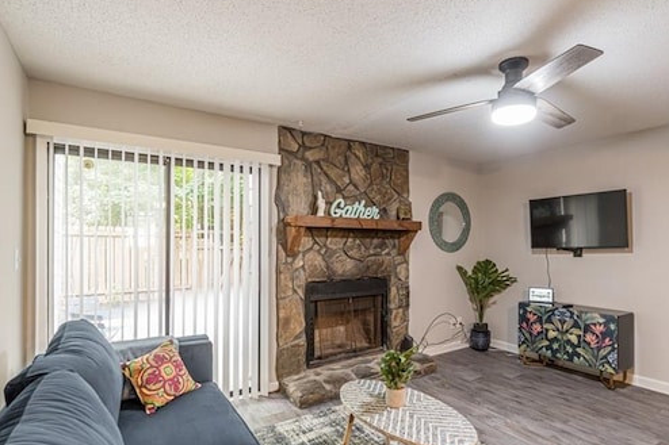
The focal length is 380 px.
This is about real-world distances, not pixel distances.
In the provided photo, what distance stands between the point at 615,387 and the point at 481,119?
9.05 ft

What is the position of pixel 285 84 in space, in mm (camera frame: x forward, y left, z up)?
(2679, 319, 927)

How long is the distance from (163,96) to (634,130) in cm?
410

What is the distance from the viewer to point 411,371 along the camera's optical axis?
203 cm

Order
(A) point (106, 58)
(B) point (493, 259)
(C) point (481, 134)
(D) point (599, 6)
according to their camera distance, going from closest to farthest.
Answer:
(D) point (599, 6)
(A) point (106, 58)
(C) point (481, 134)
(B) point (493, 259)

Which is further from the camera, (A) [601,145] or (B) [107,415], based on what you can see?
(A) [601,145]

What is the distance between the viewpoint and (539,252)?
422cm

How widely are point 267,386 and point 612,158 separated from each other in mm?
4003

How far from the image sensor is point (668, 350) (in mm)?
3090

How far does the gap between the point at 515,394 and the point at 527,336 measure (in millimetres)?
908

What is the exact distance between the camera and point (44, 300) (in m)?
2.66

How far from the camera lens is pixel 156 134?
3103 millimetres

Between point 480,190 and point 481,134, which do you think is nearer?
point 481,134

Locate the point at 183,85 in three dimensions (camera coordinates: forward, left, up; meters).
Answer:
(2.77, 1.02, 0.93)

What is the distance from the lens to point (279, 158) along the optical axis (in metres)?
3.49

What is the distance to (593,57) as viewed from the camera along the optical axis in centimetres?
169

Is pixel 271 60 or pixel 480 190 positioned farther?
pixel 480 190

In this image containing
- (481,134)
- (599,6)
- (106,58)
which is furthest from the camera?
(481,134)

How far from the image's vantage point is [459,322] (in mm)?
4678

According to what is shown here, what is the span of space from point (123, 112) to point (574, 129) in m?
3.82

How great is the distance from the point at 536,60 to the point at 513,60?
0.16 metres

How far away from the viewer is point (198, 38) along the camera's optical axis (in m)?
2.16

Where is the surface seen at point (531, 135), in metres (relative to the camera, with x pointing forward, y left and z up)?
(3.67, -1.97, 0.86)
